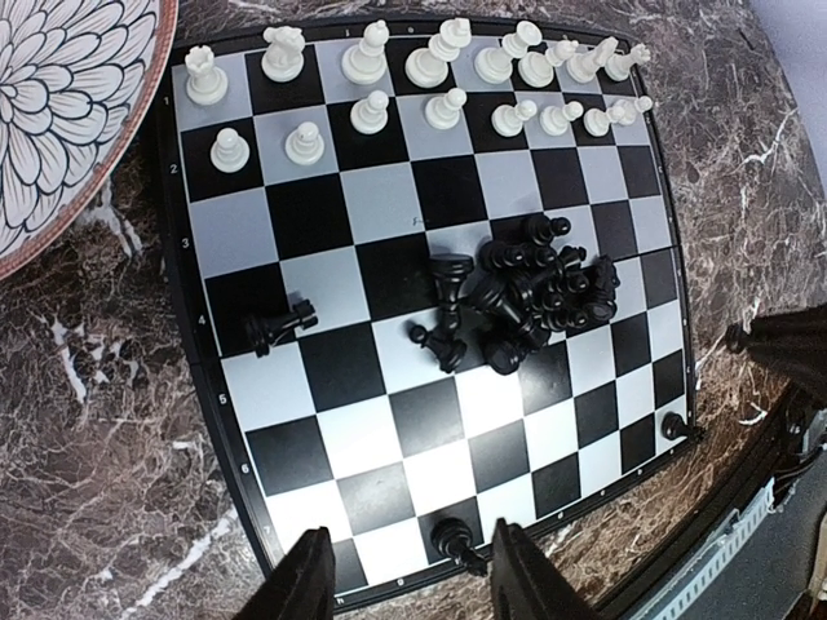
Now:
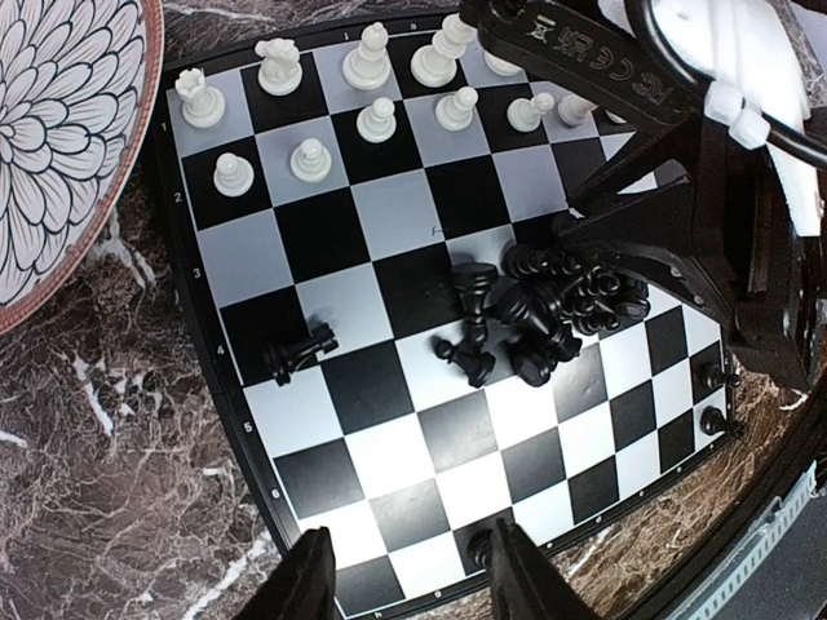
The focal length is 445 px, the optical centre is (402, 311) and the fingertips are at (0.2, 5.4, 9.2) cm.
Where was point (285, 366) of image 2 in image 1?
[266, 337]
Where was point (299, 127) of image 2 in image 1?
[295, 113]
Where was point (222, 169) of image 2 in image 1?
[222, 143]
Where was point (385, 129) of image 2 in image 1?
[378, 121]
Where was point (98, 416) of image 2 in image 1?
[72, 382]
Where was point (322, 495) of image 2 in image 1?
[291, 472]
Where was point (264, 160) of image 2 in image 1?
[259, 141]
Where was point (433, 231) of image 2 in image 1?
[414, 221]
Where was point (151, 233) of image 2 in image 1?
[143, 203]
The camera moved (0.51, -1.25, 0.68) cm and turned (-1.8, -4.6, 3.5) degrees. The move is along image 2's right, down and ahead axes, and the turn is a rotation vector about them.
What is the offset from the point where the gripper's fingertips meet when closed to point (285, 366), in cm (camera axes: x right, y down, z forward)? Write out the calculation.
Match in image 1: (266, 337)
Lens distortion: small
With the camera's turn undone = (266, 337) rotated by (1.8, 4.6, -3.5) degrees = (306, 330)
Disparity in y = 330 - 366 = -36 px
Pixels from centre = 330 - 311 = 19 px
Depth = (focal length * move down - pixels from centre * move ahead) / disparity = (445 * (-1.25) - 19 * 0.68) / (-36) = (-556.25 - 12.92) / (-36) = -569.17 / (-36) = 15.8 cm
Right of the camera ≈ -4.3 cm
Down from the camera ≈ 2.0 cm
From the fingertips = (right, down, depth) - fingertips = (-4.3, 2.0, 15.8) - (0.2, 5.4, 9.2) = (-4.5, -3.4, 6.6) cm
Between the fingers? no
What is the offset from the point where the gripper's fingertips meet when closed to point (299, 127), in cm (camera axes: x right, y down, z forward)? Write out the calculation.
Match in image 1: (295, 113)
Lens distortion: too large to triangulate
Depth ≈ 16.5 cm
Right of the camera ≈ -4.1 cm
Down from the camera ≈ -7.4 cm
From the fingertips = (right, down, depth) - fingertips = (-4.1, -7.4, 16.5) - (0.2, 5.4, 9.2) = (-4.3, -12.8, 7.3) cm
Between the fingers? no
